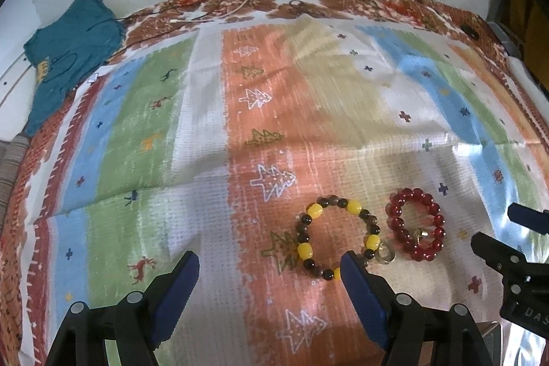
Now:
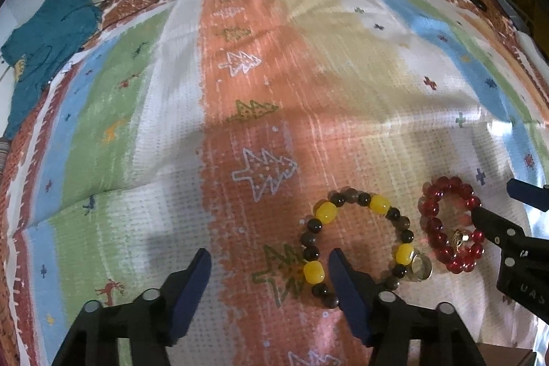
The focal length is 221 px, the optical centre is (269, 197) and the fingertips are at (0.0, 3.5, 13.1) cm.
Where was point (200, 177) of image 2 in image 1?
[227, 181]
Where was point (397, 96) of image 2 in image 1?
[372, 129]
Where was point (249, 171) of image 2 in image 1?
[261, 180]
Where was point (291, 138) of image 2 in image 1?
[292, 159]
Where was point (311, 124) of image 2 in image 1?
[306, 150]
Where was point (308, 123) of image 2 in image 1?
[304, 148]
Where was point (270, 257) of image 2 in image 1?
[275, 240]
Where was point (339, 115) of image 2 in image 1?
[327, 143]
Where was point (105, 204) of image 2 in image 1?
[149, 196]
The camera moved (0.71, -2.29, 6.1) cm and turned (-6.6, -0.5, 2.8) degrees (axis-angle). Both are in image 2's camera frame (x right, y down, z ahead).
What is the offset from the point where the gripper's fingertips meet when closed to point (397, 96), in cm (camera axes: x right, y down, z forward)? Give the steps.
In image 1: (372, 129)
Lens distortion: too large to triangulate
Depth by eye ≈ 15.9 cm
Right of the camera ≈ 11.5 cm
Down from the camera ≈ -9.1 cm
From the fingertips = (right, down, depth) - fingertips = (11.5, -9.1, 15.9) - (0.0, 3.5, 13.1) = (11.5, -12.6, 2.8) cm
Between the fingers? no
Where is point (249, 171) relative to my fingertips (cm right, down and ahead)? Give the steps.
In image 1: (261, 180)
Lens distortion: small
With the camera's turn undone = (261, 180) rotated by (6.6, 0.5, -2.8) degrees = (261, 154)
Shift in y = 154 - 171 = -17 px
Pixels from centre = 154 - 197 = -43 px
Depth = (focal length × move down - pixels from centre × move ahead) / shift = (221 × (-2.29) - (-43) × 6.1) / (-17) = (-506.09 - (-262.3)) / (-17) = -243.79 / (-17) = 14.3 cm
Right of the camera = (x - centre x) × depth / focal length = (249 - 269) × 14.3 / 221 = -1.3 cm
Down from the camera = (y - centre y) × depth / focal length = (171 - 197) × 14.3 / 221 = -1.7 cm
From the fingertips = (right, down, depth) - fingertips = (-1.3, -1.7, 14.3) - (0.0, 3.5, 13.1) = (-1.3, -5.2, 1.2) cm
Between the fingers? no
